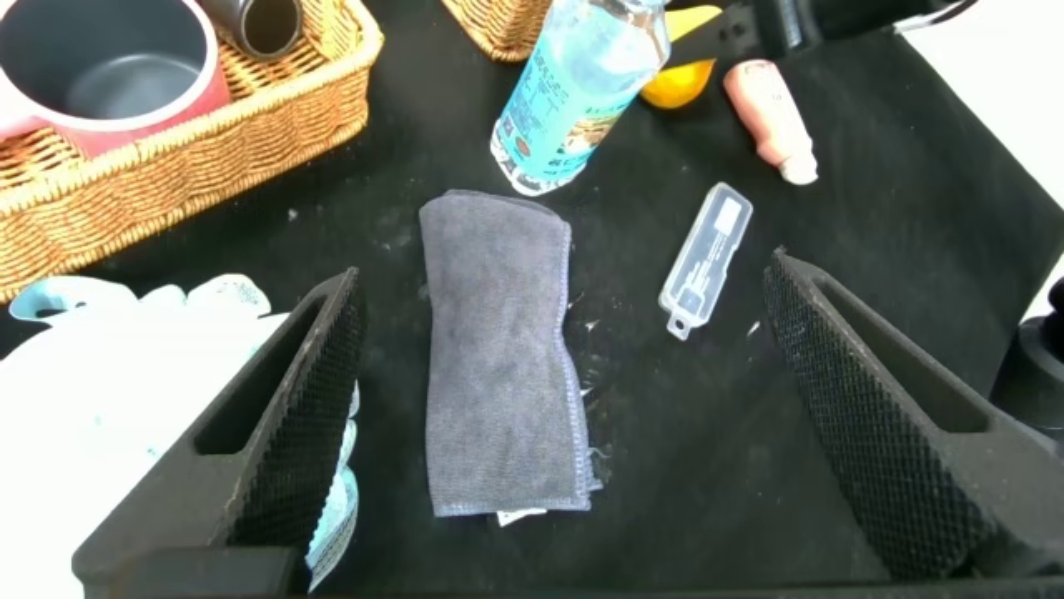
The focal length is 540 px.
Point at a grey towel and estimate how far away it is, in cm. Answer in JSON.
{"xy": [497, 360], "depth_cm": 29.2}
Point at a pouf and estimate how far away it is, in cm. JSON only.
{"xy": [100, 333], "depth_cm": 18.9}
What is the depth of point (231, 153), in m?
0.28
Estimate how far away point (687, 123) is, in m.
0.45
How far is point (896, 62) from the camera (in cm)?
60.6
